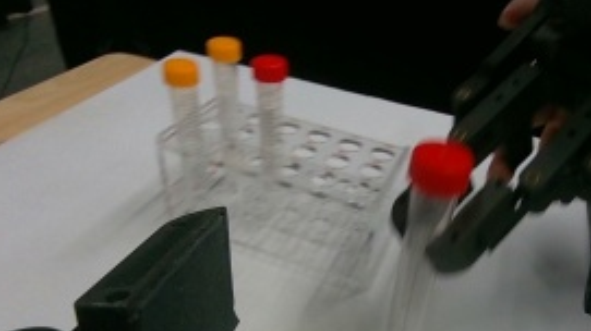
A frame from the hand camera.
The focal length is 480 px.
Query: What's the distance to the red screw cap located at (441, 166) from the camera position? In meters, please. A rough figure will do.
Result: 0.16 meters
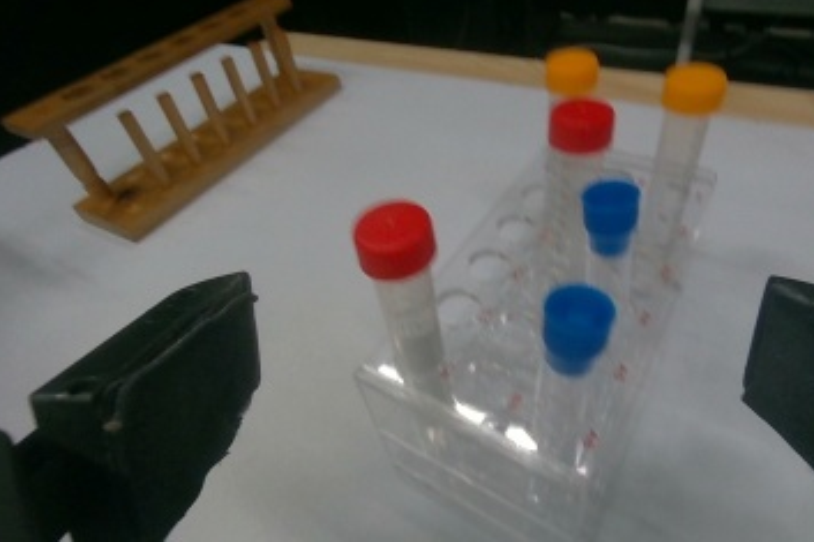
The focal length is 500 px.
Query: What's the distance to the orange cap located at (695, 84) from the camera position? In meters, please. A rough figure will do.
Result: 0.18 meters
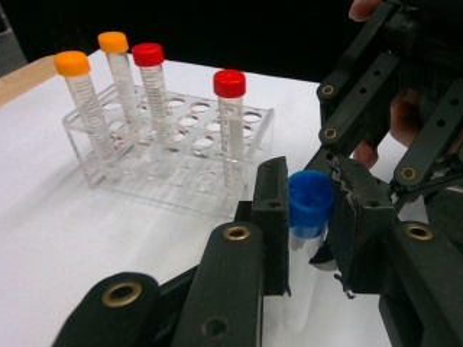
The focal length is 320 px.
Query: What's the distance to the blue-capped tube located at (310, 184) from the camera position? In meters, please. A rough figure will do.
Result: 0.10 meters
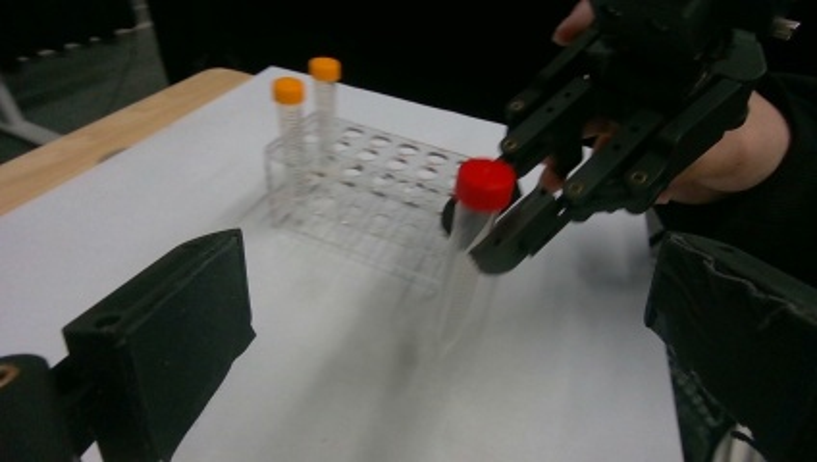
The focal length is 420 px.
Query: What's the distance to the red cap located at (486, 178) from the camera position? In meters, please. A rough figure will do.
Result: 0.15 meters
